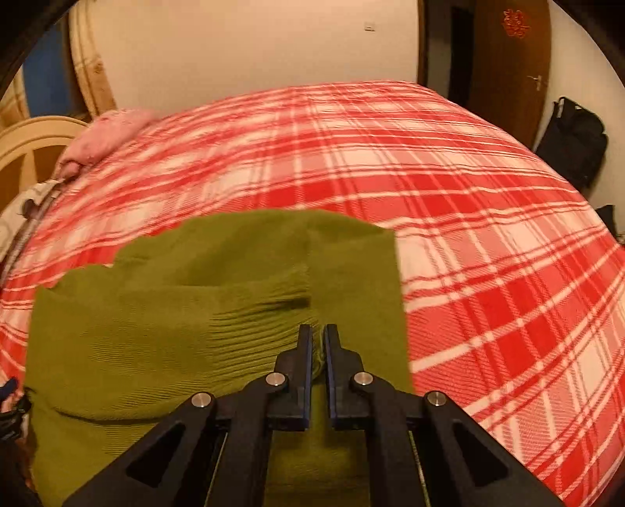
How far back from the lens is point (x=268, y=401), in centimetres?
6.8 centimetres
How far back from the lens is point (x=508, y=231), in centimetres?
19.3 centimetres
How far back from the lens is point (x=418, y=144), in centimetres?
32.1 centimetres
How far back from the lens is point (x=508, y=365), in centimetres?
11.3 centimetres
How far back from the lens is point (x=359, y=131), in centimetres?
35.4 centimetres
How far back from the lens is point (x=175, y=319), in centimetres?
13.8 centimetres
